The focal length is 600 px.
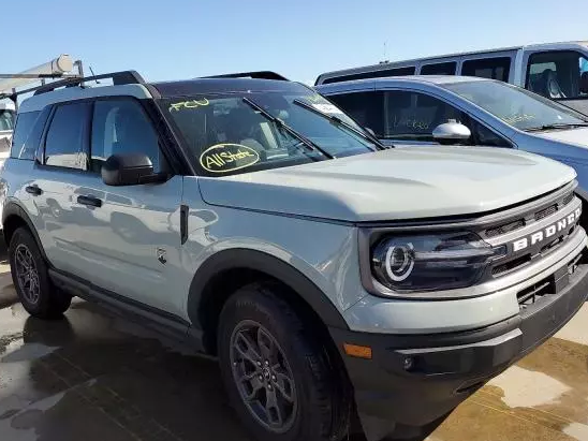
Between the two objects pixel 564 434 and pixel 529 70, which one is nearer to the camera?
pixel 564 434

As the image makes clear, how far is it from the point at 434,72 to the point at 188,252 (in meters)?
5.66

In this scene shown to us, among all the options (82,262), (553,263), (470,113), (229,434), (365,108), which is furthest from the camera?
(365,108)

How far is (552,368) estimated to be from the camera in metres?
3.61

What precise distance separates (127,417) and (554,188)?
2585 mm

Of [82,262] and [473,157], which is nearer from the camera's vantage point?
[473,157]

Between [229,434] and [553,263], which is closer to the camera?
[553,263]

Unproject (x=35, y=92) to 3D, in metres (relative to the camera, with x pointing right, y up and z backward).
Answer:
(-2.25, 1.11, -5.22)

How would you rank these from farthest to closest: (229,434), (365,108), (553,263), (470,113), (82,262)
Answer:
1. (365,108)
2. (470,113)
3. (82,262)
4. (229,434)
5. (553,263)

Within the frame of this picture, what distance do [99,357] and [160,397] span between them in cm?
90

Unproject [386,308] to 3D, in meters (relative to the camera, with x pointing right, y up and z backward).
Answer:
(0.35, -0.34, -2.30)

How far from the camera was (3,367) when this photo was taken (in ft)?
14.0

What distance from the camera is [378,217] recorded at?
7.66 feet

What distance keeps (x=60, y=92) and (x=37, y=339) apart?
1963 mm

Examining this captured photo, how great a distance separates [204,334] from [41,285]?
94.8 inches

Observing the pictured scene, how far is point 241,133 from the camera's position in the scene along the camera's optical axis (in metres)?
3.46

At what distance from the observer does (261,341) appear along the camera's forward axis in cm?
285

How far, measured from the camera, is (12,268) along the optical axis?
17.9 ft

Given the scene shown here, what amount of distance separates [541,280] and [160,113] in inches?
85.9

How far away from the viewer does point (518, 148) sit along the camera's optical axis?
16.3 feet

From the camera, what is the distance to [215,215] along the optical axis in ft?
9.68

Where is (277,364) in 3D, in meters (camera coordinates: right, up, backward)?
(-0.08, -0.67, -2.81)

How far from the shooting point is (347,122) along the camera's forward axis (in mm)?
4041
